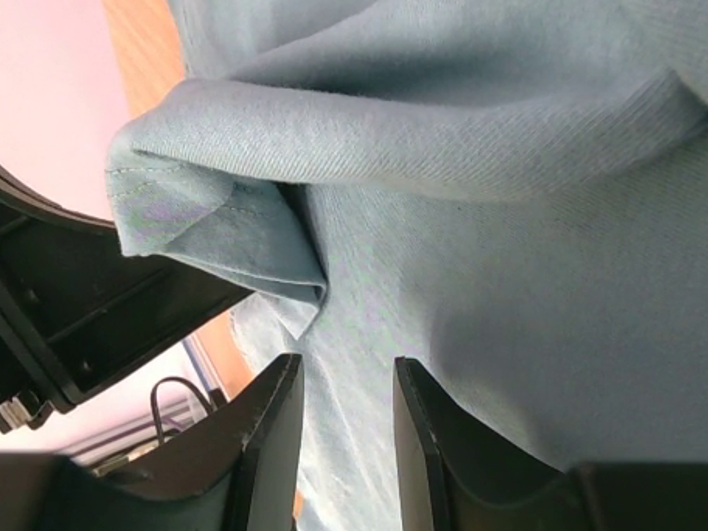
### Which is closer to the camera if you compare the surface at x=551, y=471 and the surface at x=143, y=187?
The surface at x=551, y=471 is nearer the lens.

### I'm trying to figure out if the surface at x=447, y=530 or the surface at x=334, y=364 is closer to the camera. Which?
That would be the surface at x=447, y=530.

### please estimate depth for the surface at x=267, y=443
Close to 89 millimeters.

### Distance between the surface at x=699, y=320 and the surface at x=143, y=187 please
About 126 millimeters apart.

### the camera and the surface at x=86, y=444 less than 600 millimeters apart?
no

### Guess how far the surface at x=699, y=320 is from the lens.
The depth is 81 millimeters.

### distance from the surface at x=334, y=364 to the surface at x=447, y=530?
It's about 165 millimeters.

